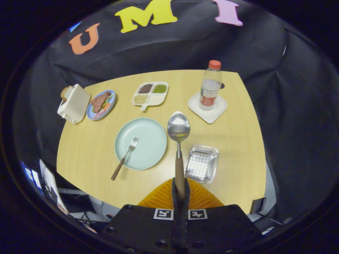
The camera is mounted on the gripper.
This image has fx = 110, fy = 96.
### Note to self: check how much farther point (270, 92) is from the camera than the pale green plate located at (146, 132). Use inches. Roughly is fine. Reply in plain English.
by 6in

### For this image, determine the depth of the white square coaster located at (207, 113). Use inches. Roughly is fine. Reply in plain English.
Somewhere near 16in.

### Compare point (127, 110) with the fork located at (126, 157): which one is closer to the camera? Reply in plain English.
It looks like the fork located at (126, 157) is nearer.

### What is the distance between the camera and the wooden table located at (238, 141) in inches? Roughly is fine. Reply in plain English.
Looks like 13in.

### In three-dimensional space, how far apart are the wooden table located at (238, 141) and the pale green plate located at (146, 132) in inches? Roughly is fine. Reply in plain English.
It's about 13in.

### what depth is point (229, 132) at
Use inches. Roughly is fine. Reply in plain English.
Depth: 14in.

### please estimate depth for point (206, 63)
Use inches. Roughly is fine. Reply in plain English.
Looks like 24in.

